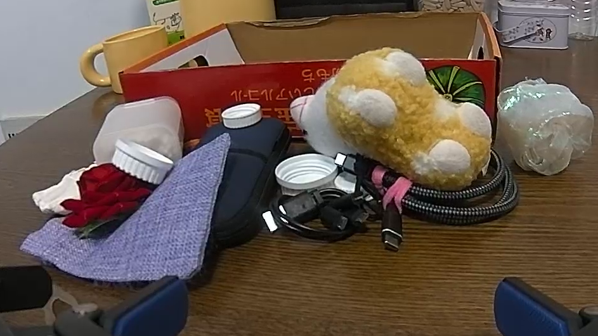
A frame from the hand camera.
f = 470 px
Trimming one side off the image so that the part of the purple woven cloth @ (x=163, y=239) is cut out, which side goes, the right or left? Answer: left
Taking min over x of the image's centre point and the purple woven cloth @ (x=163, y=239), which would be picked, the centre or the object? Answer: the object
